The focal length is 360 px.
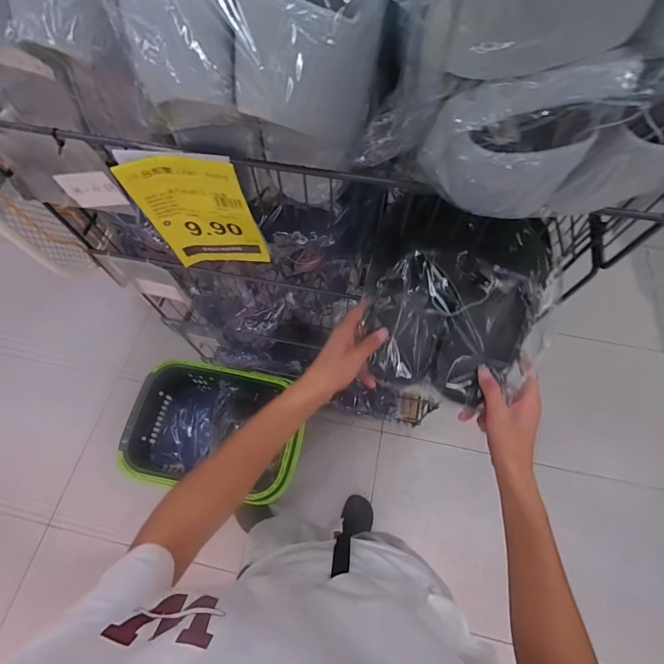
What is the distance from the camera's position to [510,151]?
0.854 feet

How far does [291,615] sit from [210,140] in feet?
1.546

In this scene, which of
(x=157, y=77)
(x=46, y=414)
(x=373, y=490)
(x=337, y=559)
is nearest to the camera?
(x=157, y=77)

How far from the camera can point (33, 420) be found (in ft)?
6.203

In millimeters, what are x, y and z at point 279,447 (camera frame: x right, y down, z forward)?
(-64, 142, 441)

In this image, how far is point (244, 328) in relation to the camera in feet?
3.292

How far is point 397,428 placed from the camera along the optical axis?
4.934 feet

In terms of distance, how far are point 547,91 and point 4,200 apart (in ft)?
2.210

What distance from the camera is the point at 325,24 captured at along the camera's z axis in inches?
10.44

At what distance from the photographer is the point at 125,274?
0.799 meters

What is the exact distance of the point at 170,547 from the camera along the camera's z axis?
1.299 feet

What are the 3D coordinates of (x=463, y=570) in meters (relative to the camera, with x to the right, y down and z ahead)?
(0.437, 0.792, 1.193)

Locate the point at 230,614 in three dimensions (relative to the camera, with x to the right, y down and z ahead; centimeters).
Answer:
(-7.7, 21.4, 27.2)

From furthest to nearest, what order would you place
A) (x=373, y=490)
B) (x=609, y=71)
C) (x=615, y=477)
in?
(x=615, y=477) → (x=373, y=490) → (x=609, y=71)

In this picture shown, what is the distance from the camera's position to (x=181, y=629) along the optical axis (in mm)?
248

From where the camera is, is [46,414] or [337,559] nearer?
[337,559]

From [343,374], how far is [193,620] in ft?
0.893

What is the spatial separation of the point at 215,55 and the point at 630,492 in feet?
6.693

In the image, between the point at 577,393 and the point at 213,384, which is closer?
the point at 213,384

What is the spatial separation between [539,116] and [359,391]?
1.107 m

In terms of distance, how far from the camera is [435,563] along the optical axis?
1249mm

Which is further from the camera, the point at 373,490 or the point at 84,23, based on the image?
the point at 373,490

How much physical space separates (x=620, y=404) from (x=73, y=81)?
6.454ft
